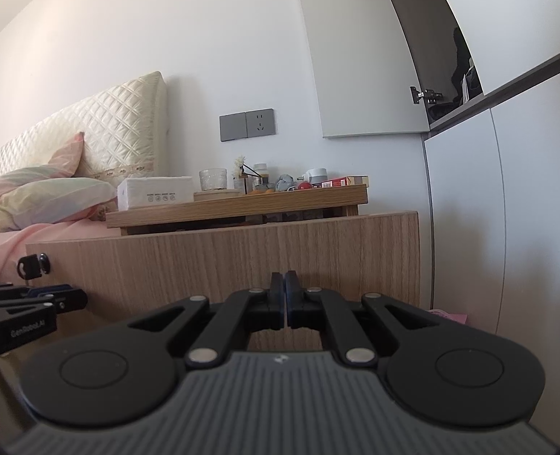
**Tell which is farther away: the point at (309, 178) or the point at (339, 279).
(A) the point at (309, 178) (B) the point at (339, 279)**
A

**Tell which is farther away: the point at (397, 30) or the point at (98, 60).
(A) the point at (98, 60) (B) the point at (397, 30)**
A

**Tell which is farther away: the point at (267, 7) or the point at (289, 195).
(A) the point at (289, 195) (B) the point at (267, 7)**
B

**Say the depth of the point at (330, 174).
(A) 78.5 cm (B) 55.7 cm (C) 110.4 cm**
A

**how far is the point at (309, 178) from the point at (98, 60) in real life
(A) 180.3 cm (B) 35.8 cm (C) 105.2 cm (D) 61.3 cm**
C

